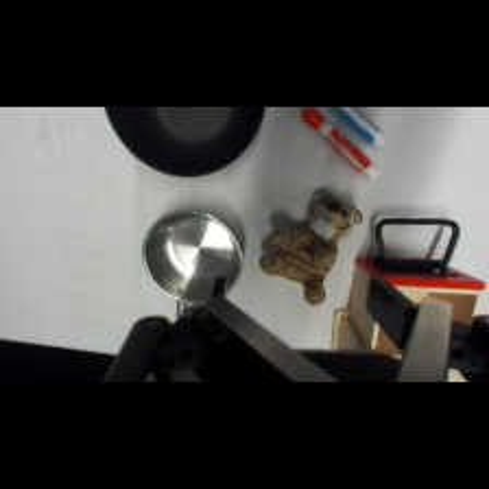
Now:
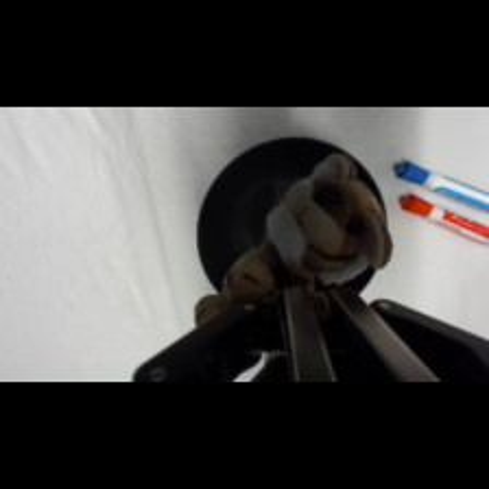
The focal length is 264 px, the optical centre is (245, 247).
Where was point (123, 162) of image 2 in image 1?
out of view
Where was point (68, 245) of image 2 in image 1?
out of view
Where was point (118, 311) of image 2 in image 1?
[34, 140]
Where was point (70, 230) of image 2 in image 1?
out of view
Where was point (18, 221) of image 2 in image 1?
out of view
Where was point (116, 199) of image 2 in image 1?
out of view
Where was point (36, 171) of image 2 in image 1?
out of view
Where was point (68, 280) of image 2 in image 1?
out of view
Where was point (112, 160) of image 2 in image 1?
out of view
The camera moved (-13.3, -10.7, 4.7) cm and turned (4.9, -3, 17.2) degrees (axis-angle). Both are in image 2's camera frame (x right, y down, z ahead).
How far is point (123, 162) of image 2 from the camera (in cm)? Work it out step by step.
Same point in image 1: out of view, so can't triangulate
Depth ~ 29.1 cm
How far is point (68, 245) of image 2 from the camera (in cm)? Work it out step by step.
Same point in image 1: out of view, so can't triangulate
Depth ~ 31.5 cm
